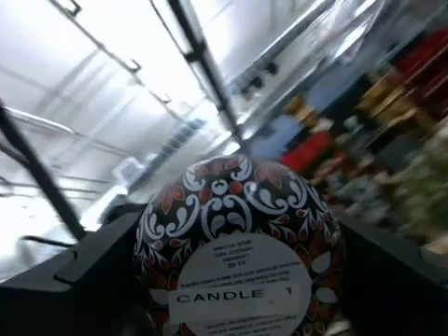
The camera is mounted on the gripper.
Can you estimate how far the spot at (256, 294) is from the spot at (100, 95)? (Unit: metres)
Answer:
3.08 m
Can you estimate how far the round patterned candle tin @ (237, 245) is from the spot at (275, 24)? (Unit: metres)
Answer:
4.02 m
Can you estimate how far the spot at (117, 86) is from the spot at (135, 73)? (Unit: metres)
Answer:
0.22 m
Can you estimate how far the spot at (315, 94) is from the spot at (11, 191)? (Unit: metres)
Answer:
4.15 m
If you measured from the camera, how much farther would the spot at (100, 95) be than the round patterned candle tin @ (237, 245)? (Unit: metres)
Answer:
2.76 m
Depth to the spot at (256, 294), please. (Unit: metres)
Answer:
0.08 m
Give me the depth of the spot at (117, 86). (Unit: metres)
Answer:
2.86 m
